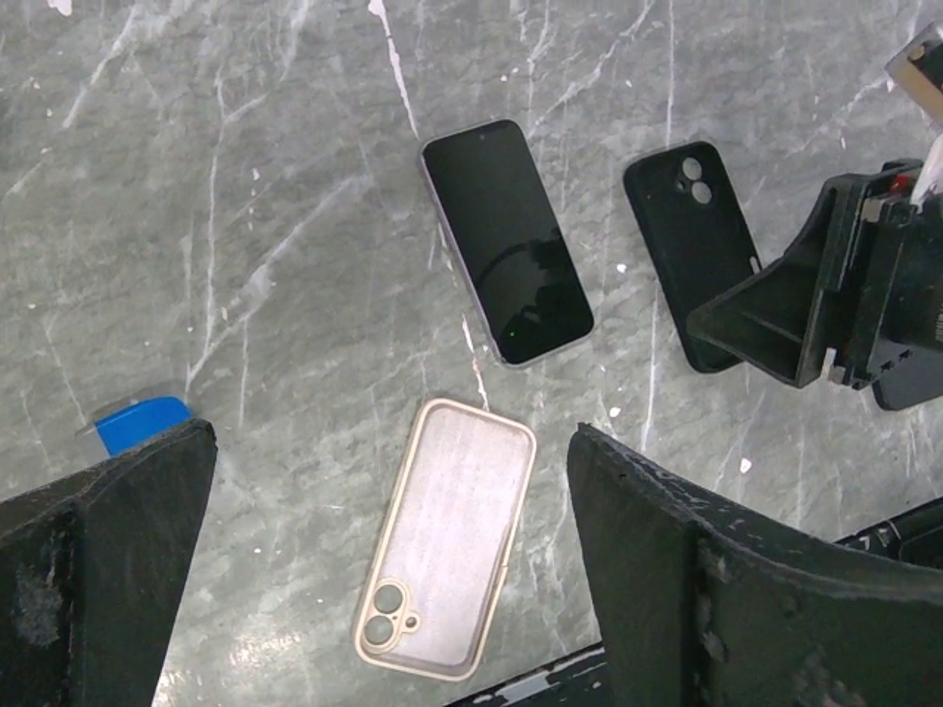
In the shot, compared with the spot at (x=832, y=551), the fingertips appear higher.
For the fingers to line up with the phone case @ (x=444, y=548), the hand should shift 2.3 centimeters to the right.
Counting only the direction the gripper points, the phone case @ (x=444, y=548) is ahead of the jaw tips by 6.7 centimeters.
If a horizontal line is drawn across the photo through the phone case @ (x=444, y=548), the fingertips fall above it.
